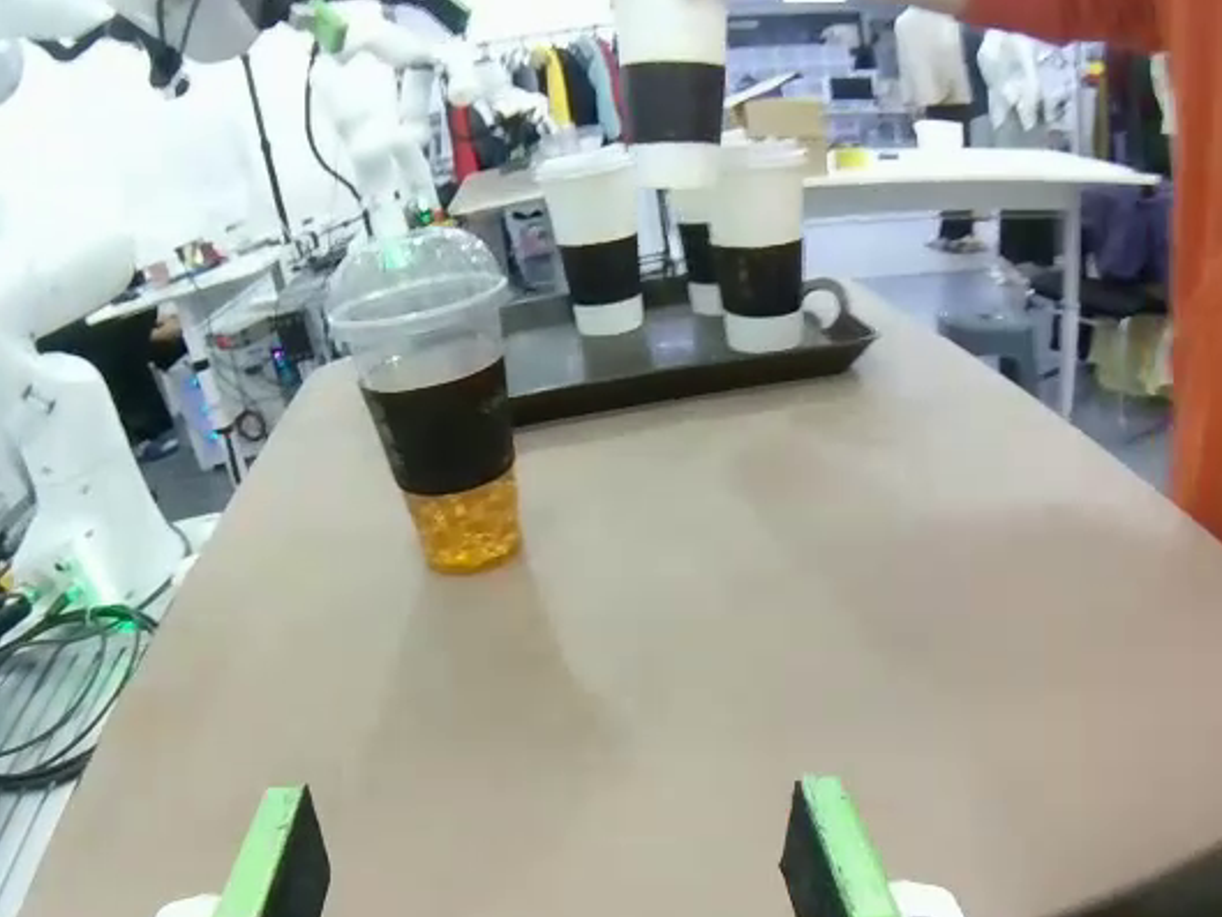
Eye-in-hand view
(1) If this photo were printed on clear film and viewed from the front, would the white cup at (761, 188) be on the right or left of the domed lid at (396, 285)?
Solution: Right
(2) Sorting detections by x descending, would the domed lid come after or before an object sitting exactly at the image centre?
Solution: After
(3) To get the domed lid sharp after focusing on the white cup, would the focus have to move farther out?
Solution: No
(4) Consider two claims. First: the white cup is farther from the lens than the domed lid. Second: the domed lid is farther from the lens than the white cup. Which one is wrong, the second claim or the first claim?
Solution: The second claim
